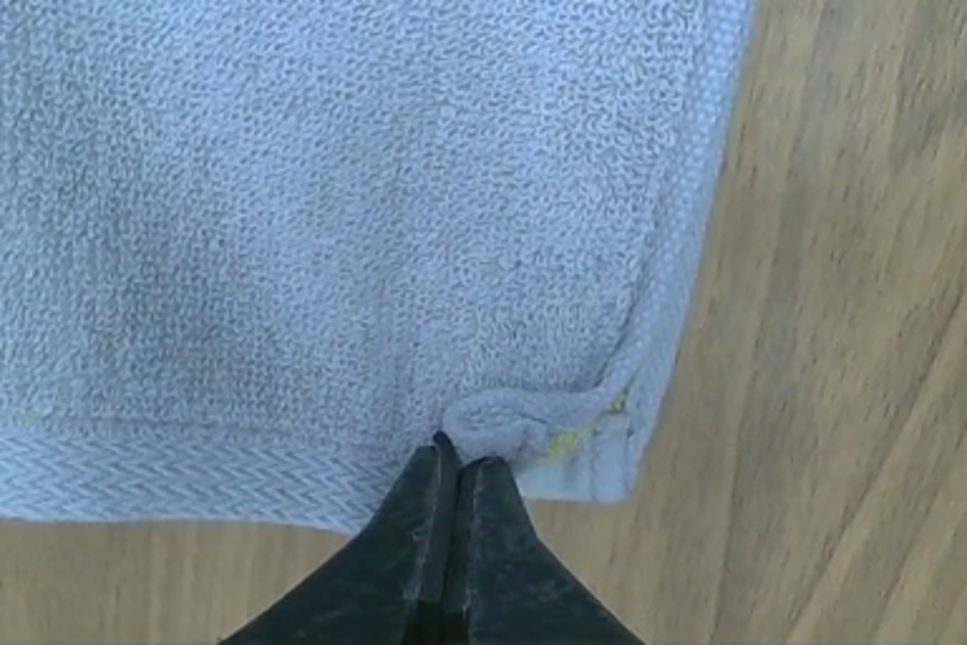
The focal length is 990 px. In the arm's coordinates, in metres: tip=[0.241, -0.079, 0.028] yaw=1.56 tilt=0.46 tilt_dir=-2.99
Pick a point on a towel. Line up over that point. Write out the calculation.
Towel: at (285, 81)
Where the gripper would land: (473, 432)
Offset right in the image ≈ -0.025 m
Offset up in the image ≈ 0.056 m
Image right, in the arm's axes = (cos(yaw), sin(yaw)) = (cos(1.56), sin(1.56)) = (0.011, 1.000)
Image up, in the arm's axes = (-sin(yaw), cos(yaw)) = (-1.000, 0.011)
Move = offset right × image right + offset up × image up = -0.025 × (0.011, 1.000) + 0.056 × (-1.000, 0.011) = (-0.056, -0.024) m
Target = tip + move = (0.241, -0.079) + (-0.056, -0.024) = (0.185, -0.103) m
Length of the move = √((-0.056)² + (-0.024)²) = 0.061 m
Already lined up (within 0.02 m)? 0.061 ≥ 0.02, so no
